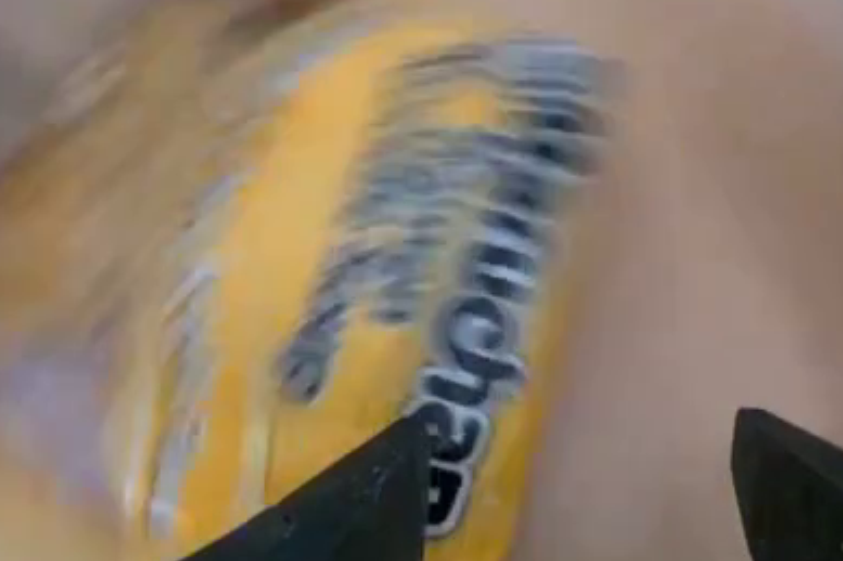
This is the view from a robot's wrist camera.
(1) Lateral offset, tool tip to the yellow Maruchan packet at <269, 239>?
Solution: left 5.5 centimetres
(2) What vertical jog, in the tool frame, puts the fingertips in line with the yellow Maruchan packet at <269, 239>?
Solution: up 2.7 centimetres
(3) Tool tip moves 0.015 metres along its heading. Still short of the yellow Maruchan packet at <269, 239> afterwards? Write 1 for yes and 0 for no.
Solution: 1
